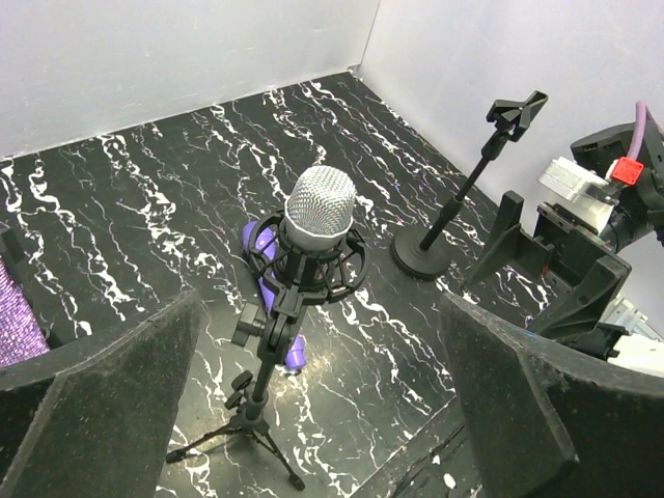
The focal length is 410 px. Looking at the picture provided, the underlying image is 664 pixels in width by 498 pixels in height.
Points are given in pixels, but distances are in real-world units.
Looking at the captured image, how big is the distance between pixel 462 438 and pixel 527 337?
53.7cm

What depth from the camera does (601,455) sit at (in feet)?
0.213

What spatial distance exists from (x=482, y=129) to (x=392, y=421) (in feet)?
1.987

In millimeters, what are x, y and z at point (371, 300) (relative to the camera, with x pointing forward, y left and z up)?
(651, -76, -77)

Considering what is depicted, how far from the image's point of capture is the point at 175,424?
1.606ft

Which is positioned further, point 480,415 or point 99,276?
point 99,276

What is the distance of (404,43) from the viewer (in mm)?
898

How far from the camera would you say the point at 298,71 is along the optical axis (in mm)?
918

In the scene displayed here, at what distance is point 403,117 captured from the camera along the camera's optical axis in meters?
0.950

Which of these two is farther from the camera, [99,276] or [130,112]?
[130,112]

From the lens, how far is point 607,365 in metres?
0.083

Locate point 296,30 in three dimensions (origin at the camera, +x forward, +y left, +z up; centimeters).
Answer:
(83.2, 5.8, 45.7)

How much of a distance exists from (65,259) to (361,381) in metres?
0.455

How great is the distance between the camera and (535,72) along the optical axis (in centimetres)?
70.6

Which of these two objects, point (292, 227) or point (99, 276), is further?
point (99, 276)

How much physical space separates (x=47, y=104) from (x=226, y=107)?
0.318 metres

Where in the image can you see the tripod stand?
(260,416)

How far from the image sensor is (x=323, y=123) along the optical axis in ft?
2.864
